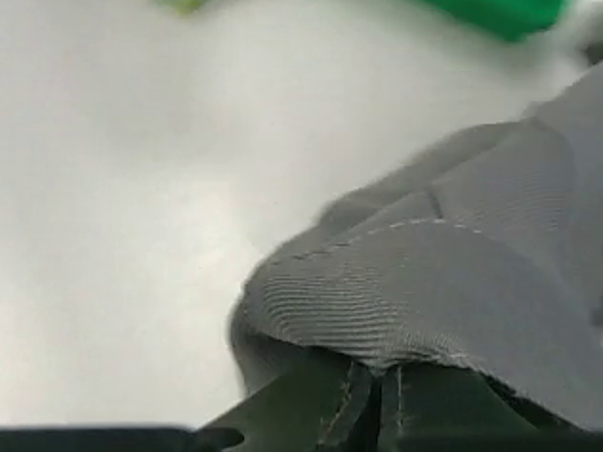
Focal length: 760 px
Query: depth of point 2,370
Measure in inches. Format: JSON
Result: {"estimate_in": 17.8}
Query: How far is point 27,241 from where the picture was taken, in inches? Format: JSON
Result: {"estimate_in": 18.5}
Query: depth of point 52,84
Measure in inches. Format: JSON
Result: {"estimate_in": 19.6}
